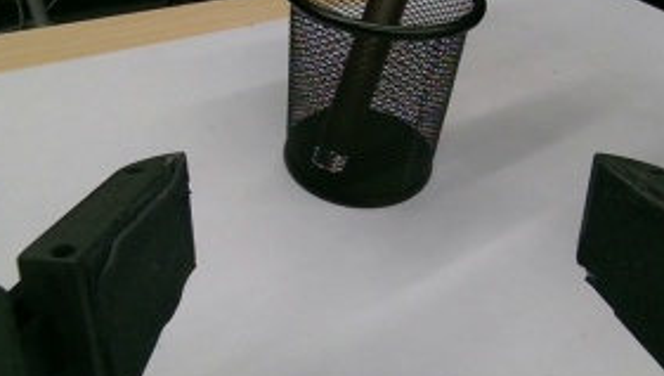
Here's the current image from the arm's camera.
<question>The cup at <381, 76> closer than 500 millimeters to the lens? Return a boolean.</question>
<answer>True</answer>
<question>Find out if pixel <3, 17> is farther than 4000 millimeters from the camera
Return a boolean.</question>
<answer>False</answer>
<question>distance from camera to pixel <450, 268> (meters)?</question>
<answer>0.237 meters.</answer>
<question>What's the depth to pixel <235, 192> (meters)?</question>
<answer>0.264 meters.</answer>
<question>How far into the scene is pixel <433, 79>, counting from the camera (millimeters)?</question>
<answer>219 millimeters.</answer>
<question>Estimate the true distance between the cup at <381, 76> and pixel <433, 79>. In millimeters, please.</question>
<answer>24 millimeters.</answer>
